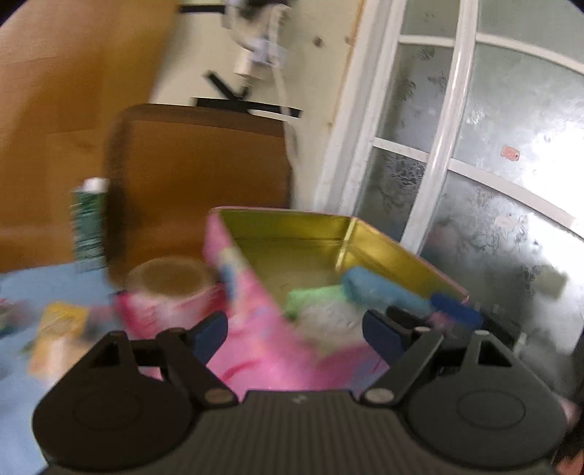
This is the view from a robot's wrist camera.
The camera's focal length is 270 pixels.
how far the surface at column 218, row 253 from the surface at column 453, row 314
I need it in centimeters. Leave out the unit. 28.5
Give the depth of the surface at column 218, row 253 relative to the camera. I need it in centimeters. Leave out the unit. 34.8
What distance is the surface at column 108, row 302 from the camera at, in centimeters? Leave out the unit. 26.3
Need depth of the surface at column 231, row 373 from the camera. I need it in centimeters. Leave out the unit. 22.6
Camera-wise, the surface at column 453, row 314 or the surface at column 146, row 201, which is closer? surface at column 453, row 314
depth of the surface at column 435, row 148
I need it in centimeters. Leave out the unit. 42.1
What's the depth to the surface at column 347, row 93, in centimeters? Leave out the unit. 54.9
